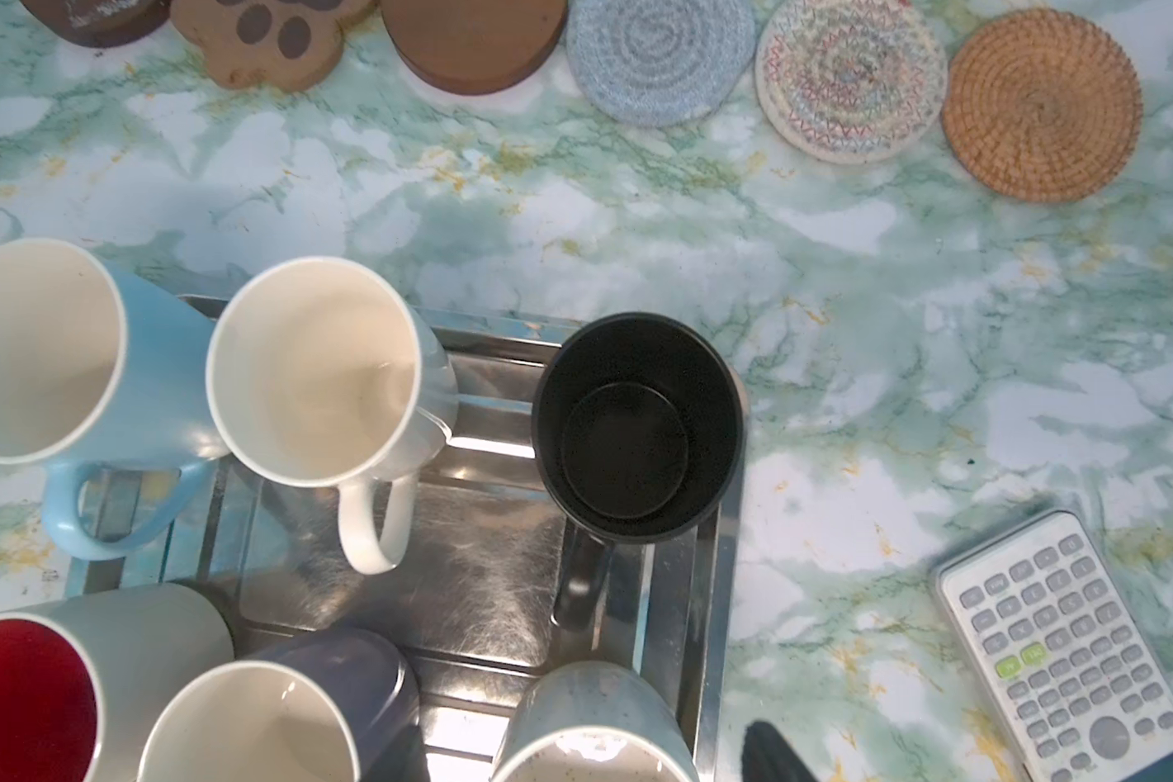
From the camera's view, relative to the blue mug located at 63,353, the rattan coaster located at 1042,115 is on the right.
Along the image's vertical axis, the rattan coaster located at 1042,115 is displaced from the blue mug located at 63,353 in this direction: up.
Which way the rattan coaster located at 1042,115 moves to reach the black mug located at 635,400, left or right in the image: left.
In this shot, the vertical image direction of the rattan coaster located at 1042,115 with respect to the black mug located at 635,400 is up.
